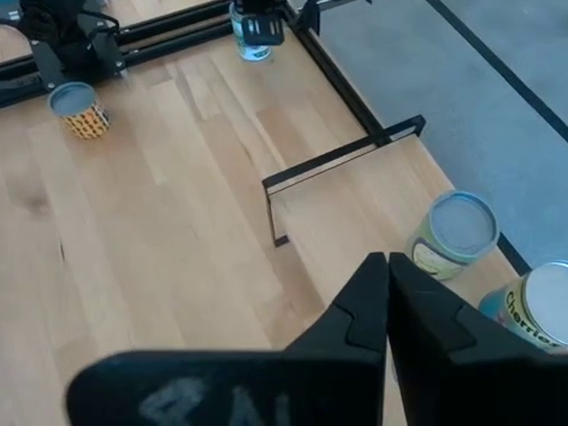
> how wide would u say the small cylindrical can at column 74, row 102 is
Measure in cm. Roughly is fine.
Roughly 6 cm.
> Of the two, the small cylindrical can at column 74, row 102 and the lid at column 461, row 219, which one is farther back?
The small cylindrical can.
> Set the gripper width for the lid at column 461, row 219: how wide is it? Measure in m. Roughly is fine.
Roughly 0.06 m.
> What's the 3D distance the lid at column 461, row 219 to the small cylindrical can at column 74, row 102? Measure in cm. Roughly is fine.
Roughly 58 cm.
